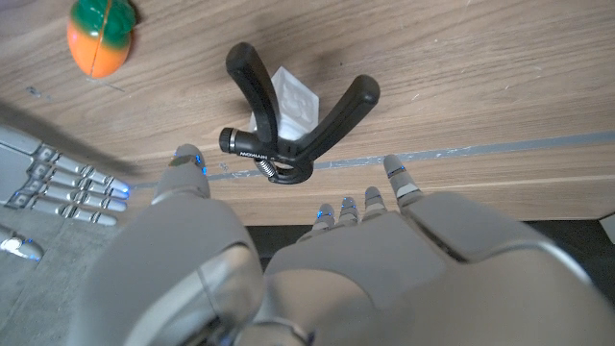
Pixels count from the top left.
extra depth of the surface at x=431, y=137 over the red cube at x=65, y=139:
No red cube in view
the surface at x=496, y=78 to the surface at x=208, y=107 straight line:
30.0 centimetres
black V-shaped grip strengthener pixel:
x=304, y=157
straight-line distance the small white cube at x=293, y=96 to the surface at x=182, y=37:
11.0 centimetres
